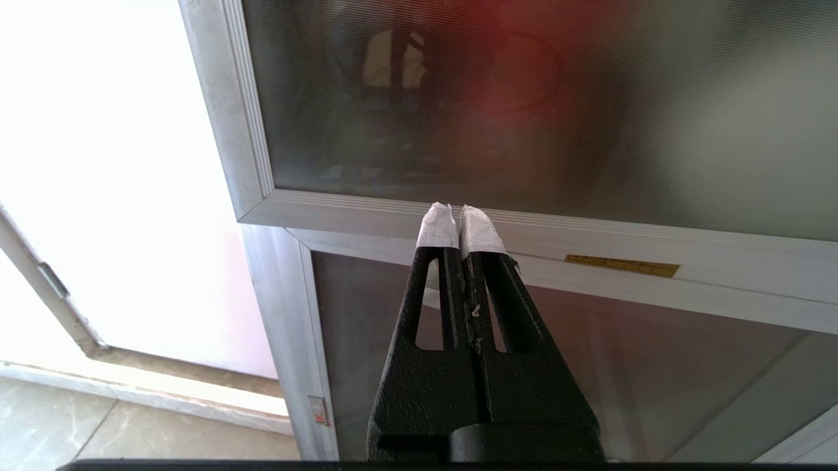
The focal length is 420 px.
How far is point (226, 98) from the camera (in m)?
0.345
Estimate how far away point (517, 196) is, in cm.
37.8
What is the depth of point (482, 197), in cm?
38.7
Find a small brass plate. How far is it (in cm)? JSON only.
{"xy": [621, 264], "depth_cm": 38.5}
